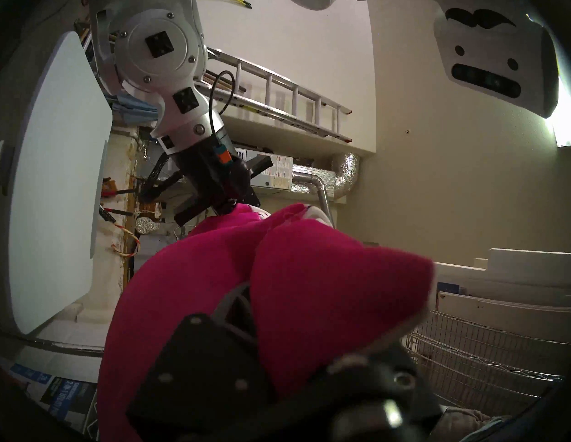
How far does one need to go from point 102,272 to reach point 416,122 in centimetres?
327.8

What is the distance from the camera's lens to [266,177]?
215.2 centimetres

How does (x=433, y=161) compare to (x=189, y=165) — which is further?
(x=433, y=161)

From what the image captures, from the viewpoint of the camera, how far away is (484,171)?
1.584m

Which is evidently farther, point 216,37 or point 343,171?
point 343,171

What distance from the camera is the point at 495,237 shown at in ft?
4.877

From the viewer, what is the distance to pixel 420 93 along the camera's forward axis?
2.145 metres

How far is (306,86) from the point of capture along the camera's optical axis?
2229 mm

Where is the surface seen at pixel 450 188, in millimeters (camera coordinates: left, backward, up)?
(-1497, -1852, 288)

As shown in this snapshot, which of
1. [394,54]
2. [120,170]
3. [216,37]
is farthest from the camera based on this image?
[394,54]

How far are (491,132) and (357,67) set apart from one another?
1.799 metres

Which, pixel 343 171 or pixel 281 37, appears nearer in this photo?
pixel 281 37

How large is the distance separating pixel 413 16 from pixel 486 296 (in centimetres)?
327.7

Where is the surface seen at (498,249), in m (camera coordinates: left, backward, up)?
(-0.705, -0.620, -0.099)

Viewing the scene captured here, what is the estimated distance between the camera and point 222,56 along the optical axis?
1639mm

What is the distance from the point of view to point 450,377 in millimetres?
631

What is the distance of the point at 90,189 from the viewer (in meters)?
0.614

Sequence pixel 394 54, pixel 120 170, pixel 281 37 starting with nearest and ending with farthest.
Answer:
pixel 120 170, pixel 281 37, pixel 394 54

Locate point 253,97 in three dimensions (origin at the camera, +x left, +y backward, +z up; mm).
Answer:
(302, -1988, 1167)

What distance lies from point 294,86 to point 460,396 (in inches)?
97.42

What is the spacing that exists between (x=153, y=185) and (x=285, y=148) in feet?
8.534

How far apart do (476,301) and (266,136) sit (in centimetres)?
226.3

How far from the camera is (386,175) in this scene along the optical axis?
2.532 m
